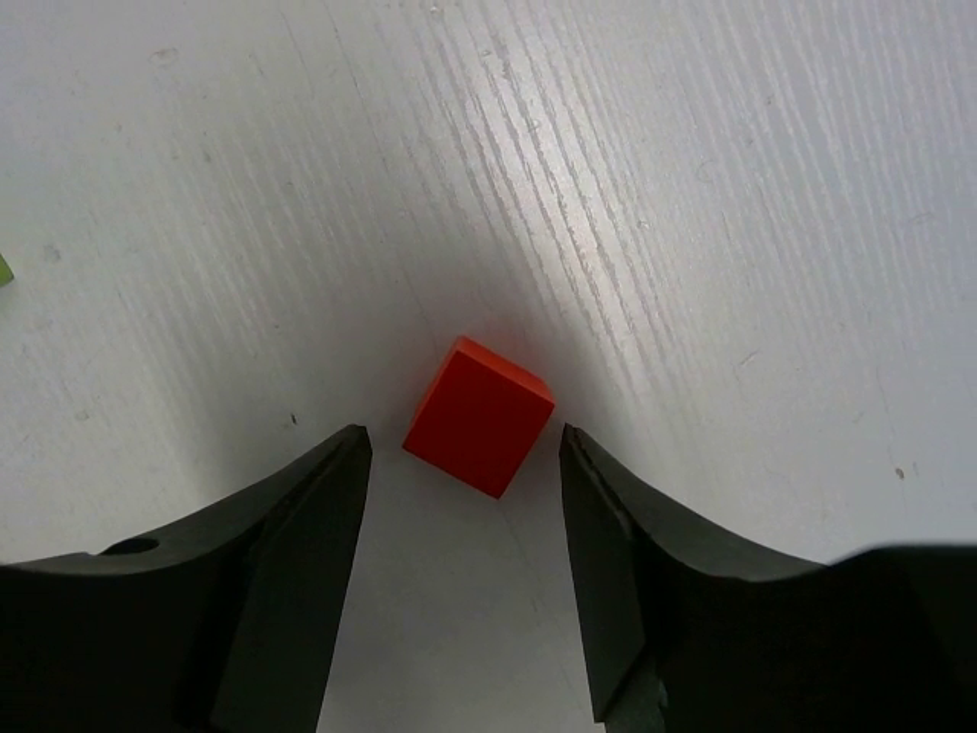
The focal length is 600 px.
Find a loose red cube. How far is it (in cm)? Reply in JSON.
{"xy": [480, 416], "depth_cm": 13.0}
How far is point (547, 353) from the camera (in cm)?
14.9
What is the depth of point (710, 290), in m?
0.146
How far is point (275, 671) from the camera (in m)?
0.087
